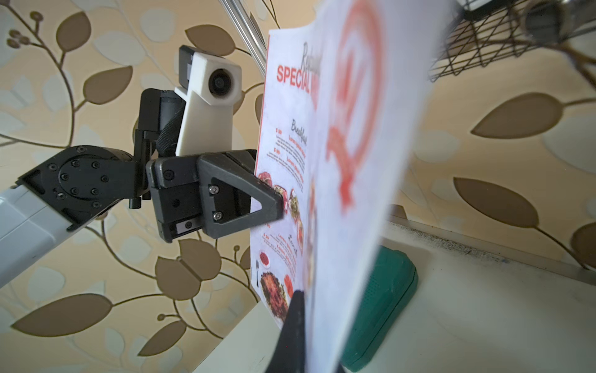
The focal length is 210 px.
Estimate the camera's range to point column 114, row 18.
44.9 cm.
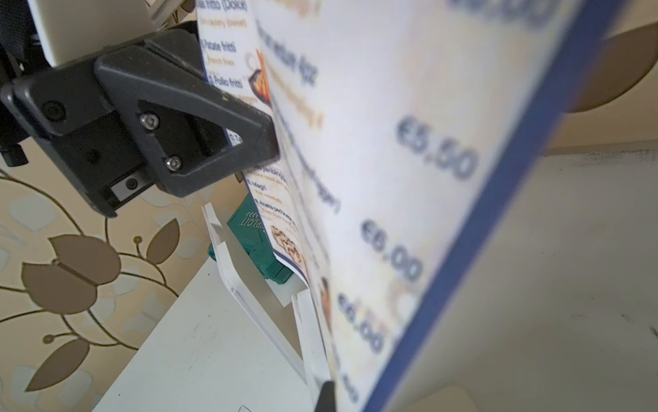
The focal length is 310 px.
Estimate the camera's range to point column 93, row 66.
14.4 cm.
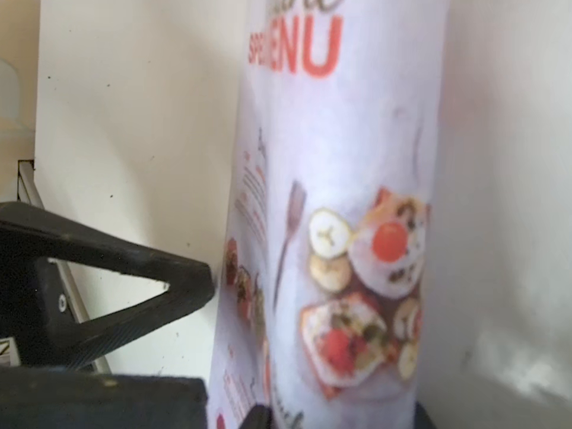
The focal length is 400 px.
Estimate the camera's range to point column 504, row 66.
7.0 cm.
